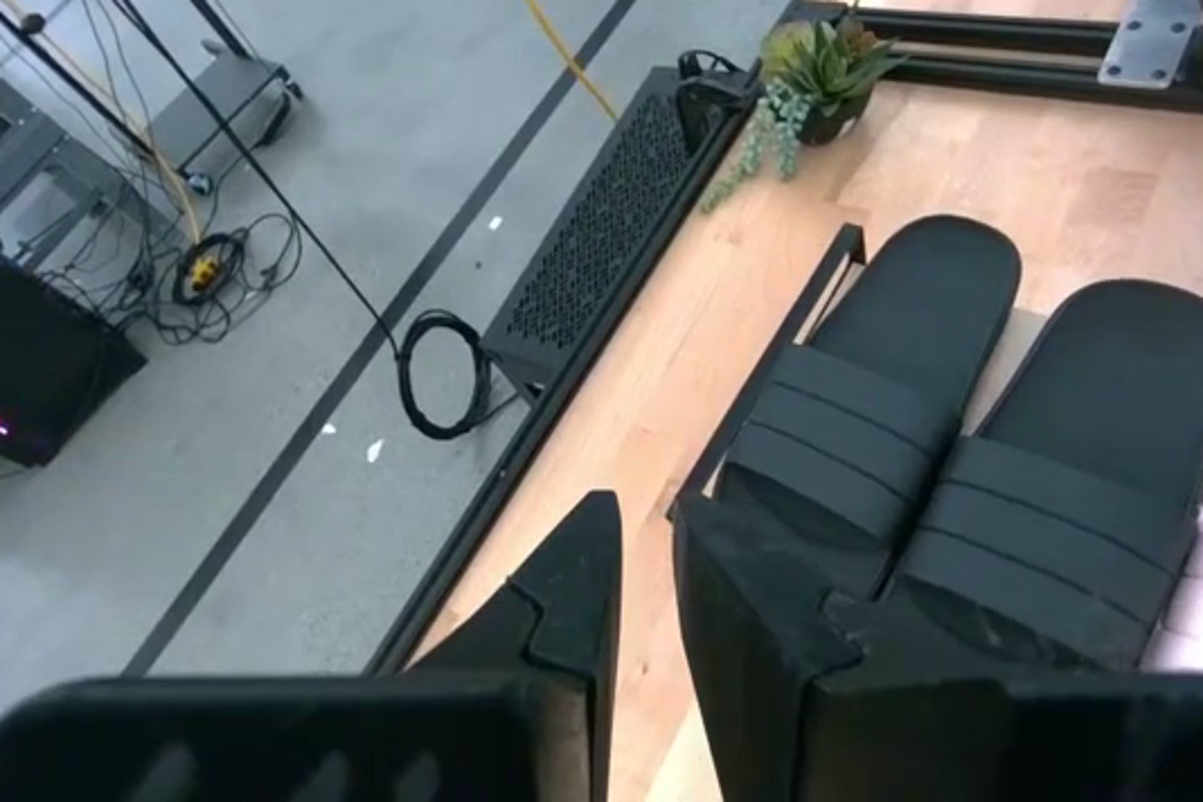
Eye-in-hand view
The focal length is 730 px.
If y counts upward from the bottom of the image, does max(y of the black slide at (852, 429), y of the small plant at (827, 59)) equal the y of the black slide at (852, 429)?
no

If you counted objects on each side of the photo's vertical midline, which side's count, left or right, would leave out the small plant at (827, 59)?
left

Is the black slide at (852, 429) closer to the image's left edge than to its right edge?
no

